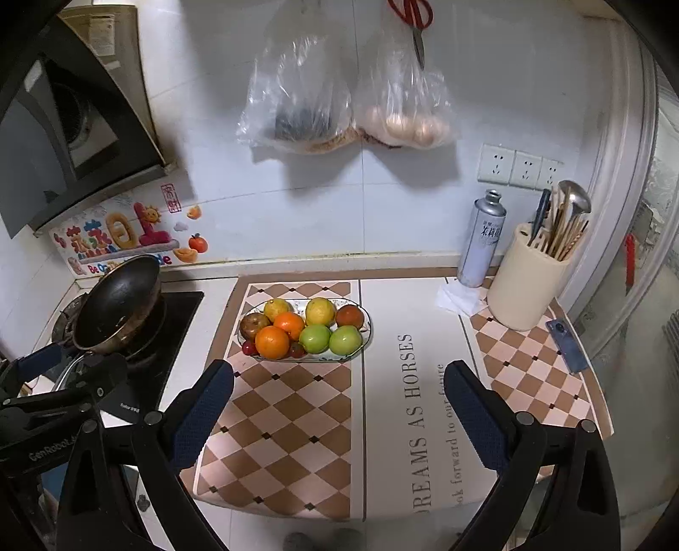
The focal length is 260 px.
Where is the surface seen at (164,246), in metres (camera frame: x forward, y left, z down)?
(0.646, 0.513, -0.121)

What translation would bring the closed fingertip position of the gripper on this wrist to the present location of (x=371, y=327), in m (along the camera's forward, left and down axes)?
(0.423, -0.071, 0.048)

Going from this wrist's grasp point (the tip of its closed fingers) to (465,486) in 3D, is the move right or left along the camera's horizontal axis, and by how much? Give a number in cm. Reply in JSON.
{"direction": "right", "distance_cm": 20.4}

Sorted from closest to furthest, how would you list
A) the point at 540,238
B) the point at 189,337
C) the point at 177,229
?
1. the point at 540,238
2. the point at 189,337
3. the point at 177,229

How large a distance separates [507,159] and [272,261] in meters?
0.643

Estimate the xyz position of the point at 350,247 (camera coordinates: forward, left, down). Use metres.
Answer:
(0.657, -0.031, -0.101)

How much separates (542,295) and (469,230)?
23.0 cm

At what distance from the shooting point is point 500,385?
417 mm

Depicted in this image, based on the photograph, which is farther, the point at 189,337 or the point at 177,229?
the point at 177,229

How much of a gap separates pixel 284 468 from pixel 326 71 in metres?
0.630

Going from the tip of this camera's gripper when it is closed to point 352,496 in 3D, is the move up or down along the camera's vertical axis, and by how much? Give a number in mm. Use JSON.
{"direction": "down", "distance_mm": 287}

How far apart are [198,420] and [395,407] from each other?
0.409 metres

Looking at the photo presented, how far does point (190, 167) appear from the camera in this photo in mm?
490

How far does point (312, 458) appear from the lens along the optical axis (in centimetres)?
36.3

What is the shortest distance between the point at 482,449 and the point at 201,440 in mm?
103

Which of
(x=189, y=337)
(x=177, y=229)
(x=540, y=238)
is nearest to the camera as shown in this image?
(x=540, y=238)

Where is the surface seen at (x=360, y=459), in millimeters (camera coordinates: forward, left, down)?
(357, -36, 276)

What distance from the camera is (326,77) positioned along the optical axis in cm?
30.6

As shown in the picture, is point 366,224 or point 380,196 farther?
point 366,224

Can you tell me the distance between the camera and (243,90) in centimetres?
37.9

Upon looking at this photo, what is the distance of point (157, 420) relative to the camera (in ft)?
0.206

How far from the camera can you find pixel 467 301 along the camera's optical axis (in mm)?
552

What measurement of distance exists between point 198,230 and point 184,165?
189 mm

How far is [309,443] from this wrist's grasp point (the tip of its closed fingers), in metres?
0.341

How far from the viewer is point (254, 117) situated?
316 millimetres

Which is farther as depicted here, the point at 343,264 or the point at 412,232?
the point at 343,264

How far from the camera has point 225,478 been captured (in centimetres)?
32.8
